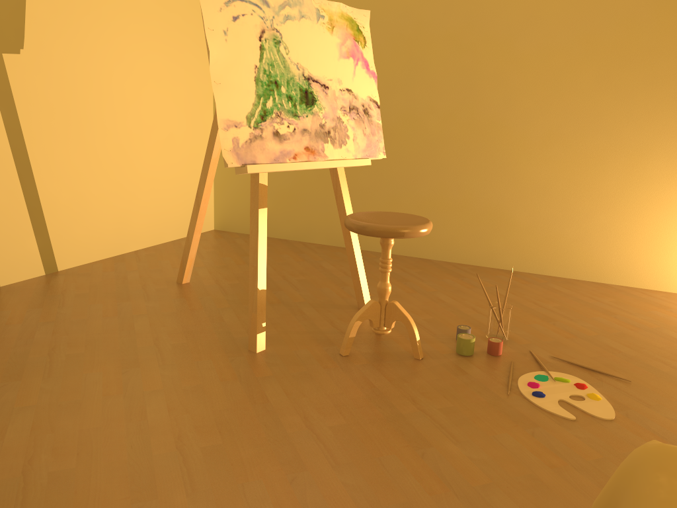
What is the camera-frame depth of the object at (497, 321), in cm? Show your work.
Opposite edges: (509, 304), (504, 340)
True size across the line of sight: about 16.1 cm
Size in pixels = sqrt((509 - 504)^2 + (340 - 304)^2) = 36 px
Focal length: about 590 px
Depth = focal length * true size / size in pixels = 590 * 16.1 / 36 = 263.9 cm
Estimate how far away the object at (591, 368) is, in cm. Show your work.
Opposite edges: (551, 356), (631, 381)
True size across the line of sight: about 33.4 cm
Size in pixels = sqrt((631 - 551)^2 + (381 - 356)^2) = 84 px
Depth = focal length * true size / size in pixels = 590 * 33.4 / 84 = 234.6 cm
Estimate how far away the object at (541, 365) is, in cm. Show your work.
Opposite edges: (529, 350), (554, 380)
True size across the line of sight: about 15.6 cm
Size in pixels = sqrt((554 - 529)^2 + (380 - 350)^2) = 39 px
Depth = focal length * true size / size in pixels = 590 * 15.6 / 39 = 236.0 cm
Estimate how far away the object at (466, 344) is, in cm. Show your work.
Opposite edges: (465, 333), (465, 356)
True size across the line of sight: about 9.4 cm
Size in pixels = 356 - 333 = 23 px
Depth = focal length * true size / size in pixels = 590 * 9.4 / 23 = 241.1 cm
